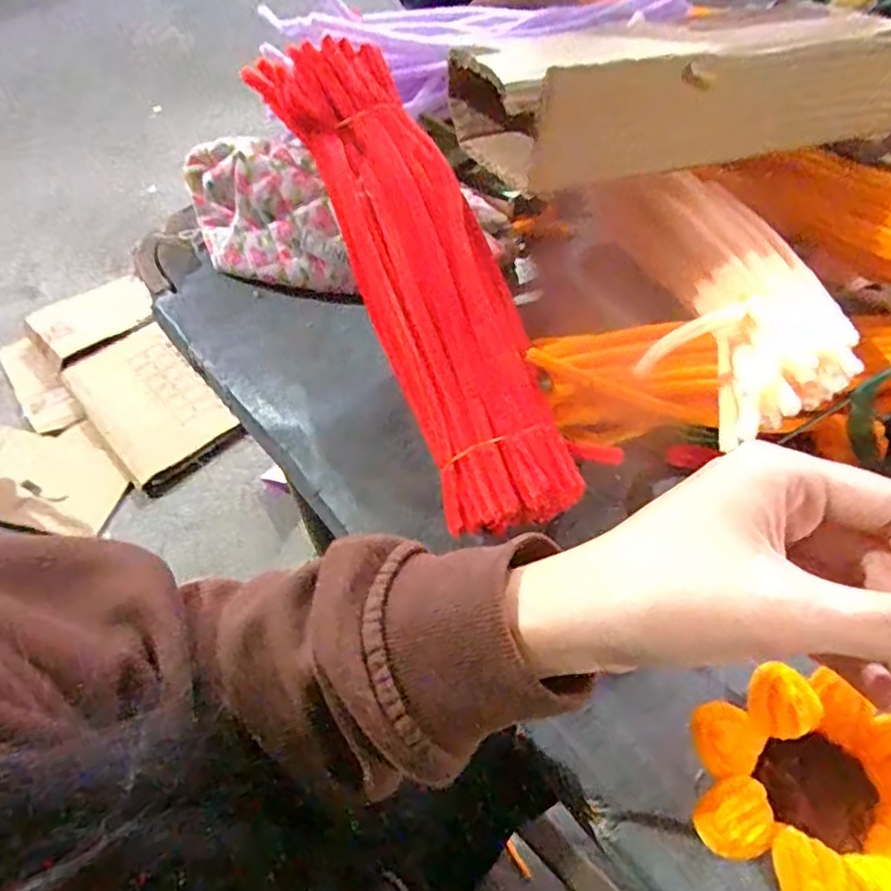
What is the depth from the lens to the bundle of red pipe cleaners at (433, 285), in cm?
32.4
